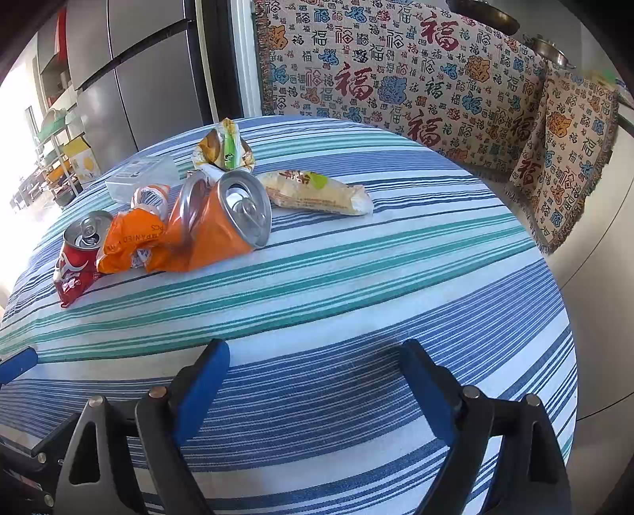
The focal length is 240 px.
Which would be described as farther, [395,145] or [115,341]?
[395,145]

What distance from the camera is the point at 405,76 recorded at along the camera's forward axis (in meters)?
0.506

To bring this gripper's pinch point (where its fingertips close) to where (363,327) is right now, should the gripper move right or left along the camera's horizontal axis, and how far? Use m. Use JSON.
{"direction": "right", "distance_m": 0.026}

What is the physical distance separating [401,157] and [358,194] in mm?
143

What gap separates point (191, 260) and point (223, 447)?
110mm

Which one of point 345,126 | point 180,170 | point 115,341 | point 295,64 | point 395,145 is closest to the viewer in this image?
point 115,341

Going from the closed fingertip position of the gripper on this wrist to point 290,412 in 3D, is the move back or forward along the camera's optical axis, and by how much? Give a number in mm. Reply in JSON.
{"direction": "back", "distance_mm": 29}

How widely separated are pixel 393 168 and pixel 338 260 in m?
0.150

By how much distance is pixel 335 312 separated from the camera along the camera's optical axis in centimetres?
13.3

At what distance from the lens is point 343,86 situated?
1.910ft

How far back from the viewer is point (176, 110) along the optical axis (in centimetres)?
64.1

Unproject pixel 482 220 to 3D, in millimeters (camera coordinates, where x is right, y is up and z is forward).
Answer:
(160, 51, 187)

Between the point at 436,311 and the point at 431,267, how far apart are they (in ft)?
0.111

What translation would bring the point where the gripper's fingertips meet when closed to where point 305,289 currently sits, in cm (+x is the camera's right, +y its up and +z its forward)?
(-0.5, 2.8, 1.2)

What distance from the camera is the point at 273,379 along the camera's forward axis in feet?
0.360

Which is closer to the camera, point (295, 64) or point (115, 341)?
point (115, 341)

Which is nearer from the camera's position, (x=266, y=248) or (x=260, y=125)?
(x=266, y=248)

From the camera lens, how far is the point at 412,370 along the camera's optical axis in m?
0.096

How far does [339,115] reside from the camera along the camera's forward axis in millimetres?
668

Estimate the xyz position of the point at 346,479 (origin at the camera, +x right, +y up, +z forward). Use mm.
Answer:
(14, -90, 78)

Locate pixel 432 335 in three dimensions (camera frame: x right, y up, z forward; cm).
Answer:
(6.6, -3.4, 12.2)

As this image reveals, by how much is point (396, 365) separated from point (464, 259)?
101mm

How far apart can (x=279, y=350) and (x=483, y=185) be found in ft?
0.953

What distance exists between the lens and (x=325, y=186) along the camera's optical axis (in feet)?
0.539

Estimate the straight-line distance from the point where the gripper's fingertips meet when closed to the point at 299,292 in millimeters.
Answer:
30

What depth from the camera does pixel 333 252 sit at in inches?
6.27

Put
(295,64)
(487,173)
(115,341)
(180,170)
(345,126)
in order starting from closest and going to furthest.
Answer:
(115,341)
(180,170)
(345,126)
(295,64)
(487,173)
